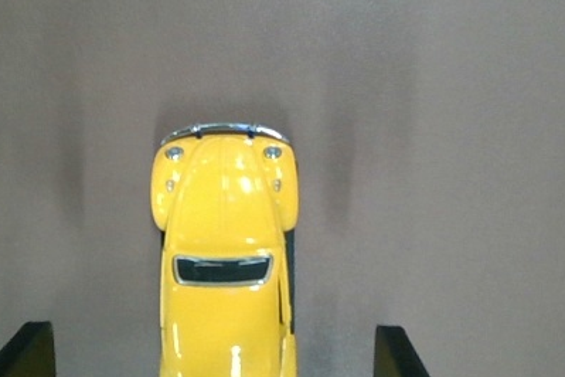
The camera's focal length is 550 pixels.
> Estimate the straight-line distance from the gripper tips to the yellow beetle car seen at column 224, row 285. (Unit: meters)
0.017
